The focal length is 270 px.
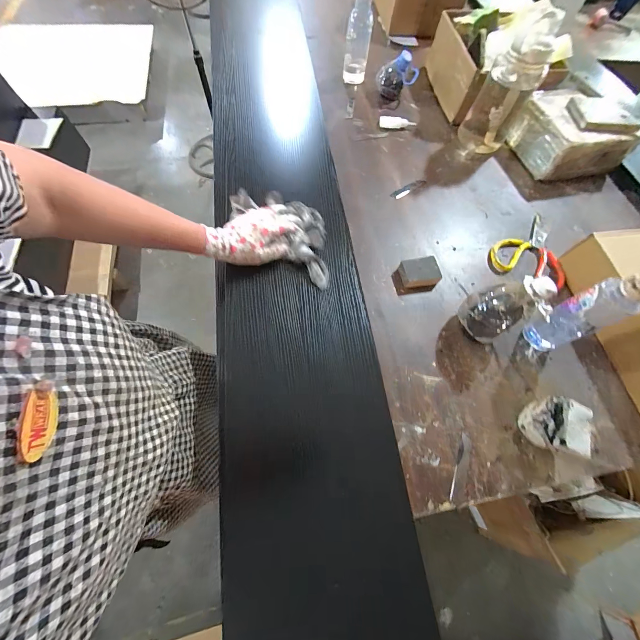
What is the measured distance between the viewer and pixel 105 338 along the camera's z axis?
0.733 ft

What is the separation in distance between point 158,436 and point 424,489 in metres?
0.360

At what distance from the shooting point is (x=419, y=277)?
1.709 ft

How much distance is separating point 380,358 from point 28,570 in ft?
1.395

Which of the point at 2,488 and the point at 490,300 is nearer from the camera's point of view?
the point at 2,488

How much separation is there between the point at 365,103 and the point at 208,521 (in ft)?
4.786

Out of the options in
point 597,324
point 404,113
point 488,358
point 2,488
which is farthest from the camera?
point 404,113

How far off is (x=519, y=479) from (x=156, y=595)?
46.19 inches

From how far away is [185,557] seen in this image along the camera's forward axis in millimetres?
953

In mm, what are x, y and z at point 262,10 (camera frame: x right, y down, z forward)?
(-223, -1206, 1062)

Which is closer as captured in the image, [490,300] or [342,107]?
[490,300]

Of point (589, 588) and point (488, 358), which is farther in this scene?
point (589, 588)

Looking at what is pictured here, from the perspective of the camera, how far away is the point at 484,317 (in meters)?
0.435

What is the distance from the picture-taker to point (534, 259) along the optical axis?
0.558 metres

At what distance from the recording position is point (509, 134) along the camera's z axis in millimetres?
663

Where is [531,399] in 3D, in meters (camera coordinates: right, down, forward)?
(0.354, 0.133, 0.455)

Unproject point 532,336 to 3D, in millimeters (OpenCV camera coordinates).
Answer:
(378, 28, 485)

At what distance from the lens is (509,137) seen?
0.677 meters

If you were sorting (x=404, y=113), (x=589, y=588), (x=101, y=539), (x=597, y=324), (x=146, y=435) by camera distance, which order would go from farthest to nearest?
(x=589, y=588) > (x=404, y=113) > (x=597, y=324) > (x=146, y=435) > (x=101, y=539)

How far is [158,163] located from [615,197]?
2.291 metres

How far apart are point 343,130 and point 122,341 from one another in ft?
2.426

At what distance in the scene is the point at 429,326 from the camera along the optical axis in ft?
1.641

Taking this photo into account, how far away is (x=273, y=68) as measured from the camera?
3.925ft
